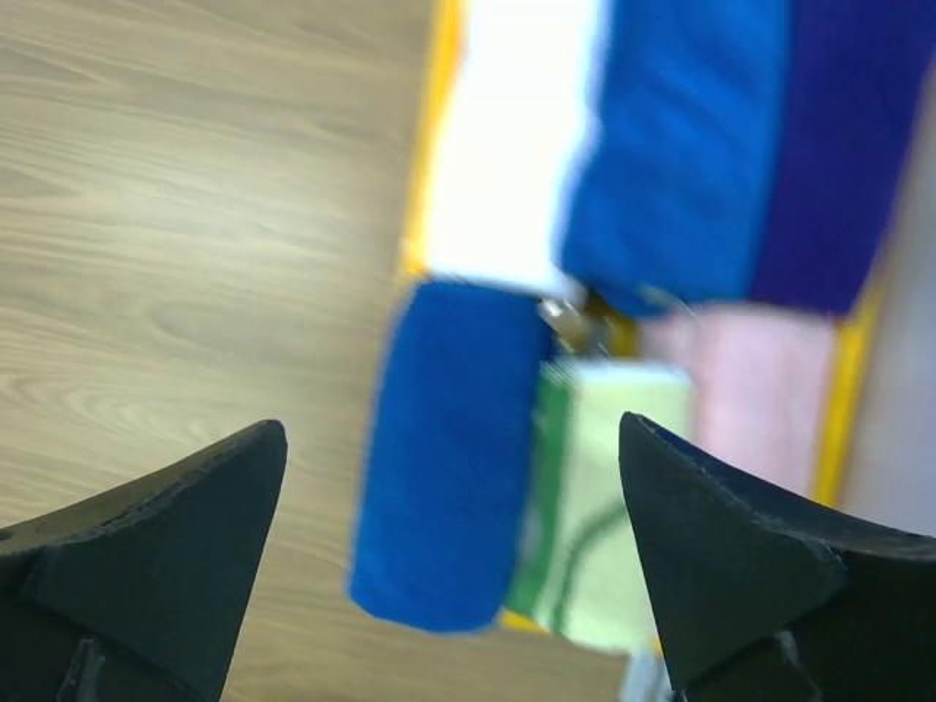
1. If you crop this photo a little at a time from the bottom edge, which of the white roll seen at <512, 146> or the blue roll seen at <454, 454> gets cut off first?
The blue roll
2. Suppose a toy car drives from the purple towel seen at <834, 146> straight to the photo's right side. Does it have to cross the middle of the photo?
No
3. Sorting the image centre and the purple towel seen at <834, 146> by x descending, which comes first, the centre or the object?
The object
